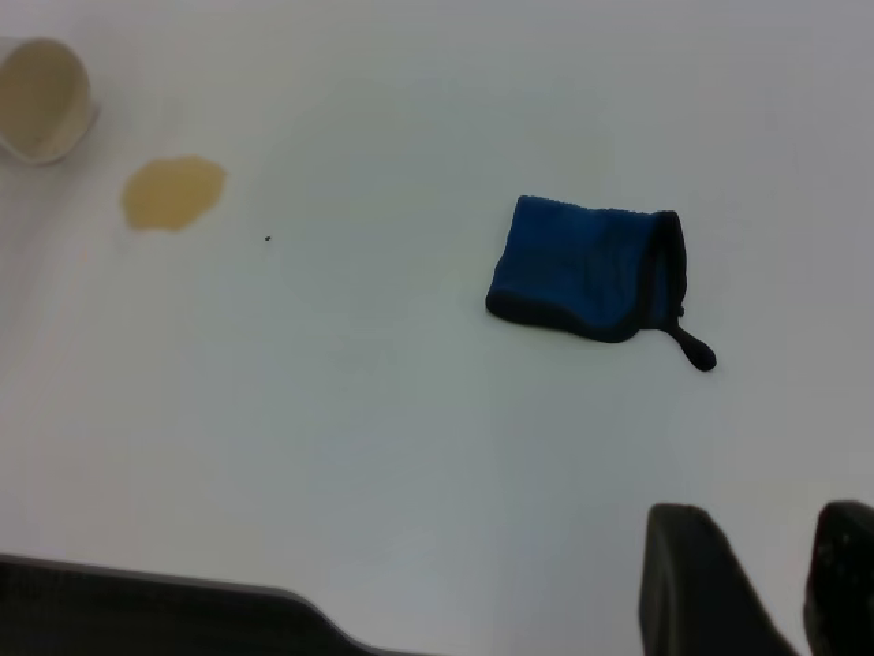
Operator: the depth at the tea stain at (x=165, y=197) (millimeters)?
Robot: 620 mm
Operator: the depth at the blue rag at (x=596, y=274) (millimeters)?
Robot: 572 mm
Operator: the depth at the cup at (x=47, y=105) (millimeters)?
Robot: 647 mm
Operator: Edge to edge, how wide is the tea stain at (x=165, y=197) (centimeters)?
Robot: 7.1 cm
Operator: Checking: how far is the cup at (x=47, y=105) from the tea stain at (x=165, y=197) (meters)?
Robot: 0.127 m
